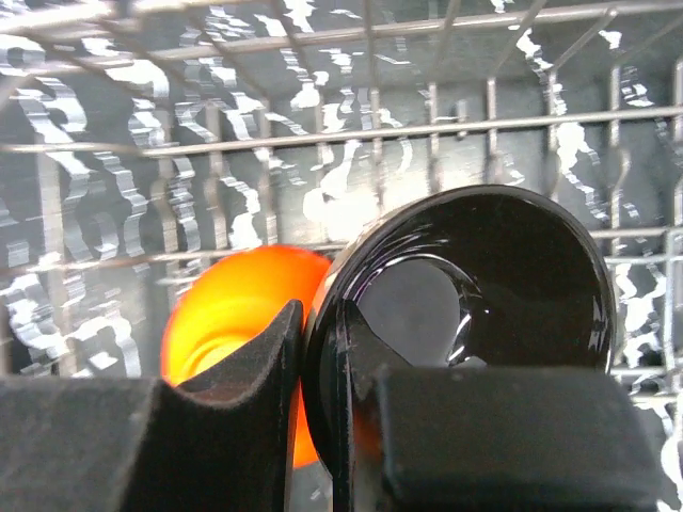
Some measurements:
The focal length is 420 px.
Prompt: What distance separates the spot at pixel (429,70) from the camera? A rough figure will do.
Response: The depth is 22cm.

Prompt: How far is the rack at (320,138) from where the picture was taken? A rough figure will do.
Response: I'd say 22cm.

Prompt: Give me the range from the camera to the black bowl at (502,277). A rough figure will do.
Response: Roughly 16cm from the viewpoint.

